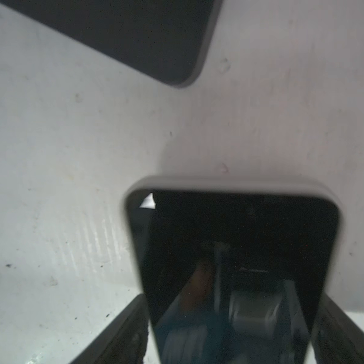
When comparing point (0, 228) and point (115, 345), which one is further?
point (0, 228)

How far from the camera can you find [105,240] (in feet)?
0.33

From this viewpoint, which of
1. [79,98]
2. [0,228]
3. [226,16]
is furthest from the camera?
[0,228]

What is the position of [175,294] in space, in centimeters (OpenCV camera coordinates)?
(-0.2, 4.5, 8.7)

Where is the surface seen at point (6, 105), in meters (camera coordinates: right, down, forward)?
(-0.067, -0.027, 0.092)

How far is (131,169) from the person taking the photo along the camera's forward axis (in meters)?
0.09

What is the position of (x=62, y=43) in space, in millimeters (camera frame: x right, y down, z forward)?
(-40, -45, 79)

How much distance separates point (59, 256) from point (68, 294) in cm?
2.2

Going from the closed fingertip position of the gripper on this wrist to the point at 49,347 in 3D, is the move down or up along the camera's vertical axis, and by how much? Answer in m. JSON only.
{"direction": "down", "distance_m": 0.040}

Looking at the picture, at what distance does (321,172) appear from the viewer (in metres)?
0.07

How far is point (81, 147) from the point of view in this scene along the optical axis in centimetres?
9.0

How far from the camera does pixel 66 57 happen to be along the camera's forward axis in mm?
81

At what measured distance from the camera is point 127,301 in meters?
0.11

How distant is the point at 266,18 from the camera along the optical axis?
2.41 inches

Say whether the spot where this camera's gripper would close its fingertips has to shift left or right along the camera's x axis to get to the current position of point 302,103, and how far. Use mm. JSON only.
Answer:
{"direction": "right", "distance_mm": 25}

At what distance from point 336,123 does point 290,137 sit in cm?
1.6

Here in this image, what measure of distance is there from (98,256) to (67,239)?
0.63 inches

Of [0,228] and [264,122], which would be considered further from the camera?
[0,228]

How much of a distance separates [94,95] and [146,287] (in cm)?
7.6

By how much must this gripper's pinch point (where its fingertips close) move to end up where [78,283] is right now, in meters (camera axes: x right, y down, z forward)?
(-0.068, -0.005, 0.021)

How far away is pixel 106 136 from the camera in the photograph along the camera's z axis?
0.09 m

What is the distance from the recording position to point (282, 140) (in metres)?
0.07

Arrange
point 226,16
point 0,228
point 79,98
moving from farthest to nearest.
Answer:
point 0,228
point 79,98
point 226,16

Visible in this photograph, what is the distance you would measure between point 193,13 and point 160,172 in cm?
5.0

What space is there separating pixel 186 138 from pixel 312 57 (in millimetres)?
49

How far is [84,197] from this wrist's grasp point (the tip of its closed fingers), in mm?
74
